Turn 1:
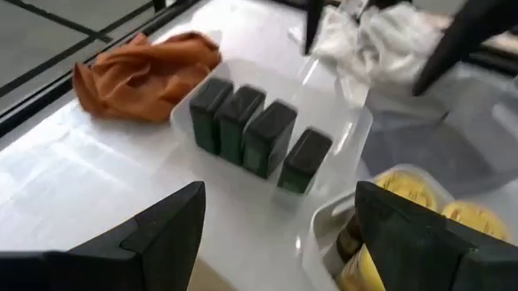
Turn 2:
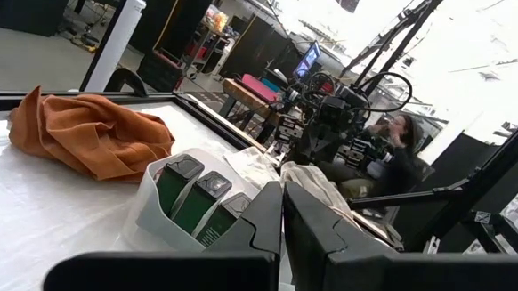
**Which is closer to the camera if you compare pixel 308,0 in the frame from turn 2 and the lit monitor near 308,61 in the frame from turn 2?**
lit monitor near 308,61 in the frame from turn 2

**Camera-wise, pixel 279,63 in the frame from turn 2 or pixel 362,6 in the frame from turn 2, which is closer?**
pixel 279,63 in the frame from turn 2

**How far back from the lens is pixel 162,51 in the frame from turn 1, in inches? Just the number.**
15.4

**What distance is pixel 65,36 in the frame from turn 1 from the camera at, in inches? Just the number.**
78.2

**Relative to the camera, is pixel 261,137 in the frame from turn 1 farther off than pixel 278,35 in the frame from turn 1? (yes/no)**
no

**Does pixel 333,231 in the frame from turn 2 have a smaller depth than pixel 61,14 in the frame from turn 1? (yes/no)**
yes

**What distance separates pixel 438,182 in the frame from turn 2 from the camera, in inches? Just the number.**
138.6

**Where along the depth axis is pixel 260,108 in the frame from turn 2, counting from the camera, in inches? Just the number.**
71.2

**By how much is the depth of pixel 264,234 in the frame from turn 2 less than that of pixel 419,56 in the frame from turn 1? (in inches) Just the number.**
14.9

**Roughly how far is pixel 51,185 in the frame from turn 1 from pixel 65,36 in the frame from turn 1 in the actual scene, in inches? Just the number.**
84.8

